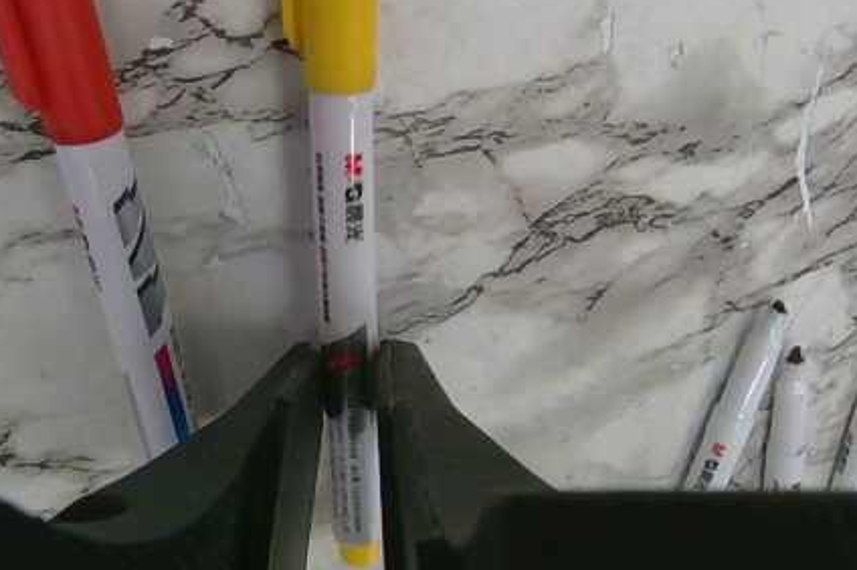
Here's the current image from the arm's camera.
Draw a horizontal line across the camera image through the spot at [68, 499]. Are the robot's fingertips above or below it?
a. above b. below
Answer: a.
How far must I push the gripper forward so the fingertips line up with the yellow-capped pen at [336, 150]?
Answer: 0.011 metres
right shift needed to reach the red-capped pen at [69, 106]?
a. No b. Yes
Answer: a.
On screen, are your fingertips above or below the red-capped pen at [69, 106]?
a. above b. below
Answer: b.
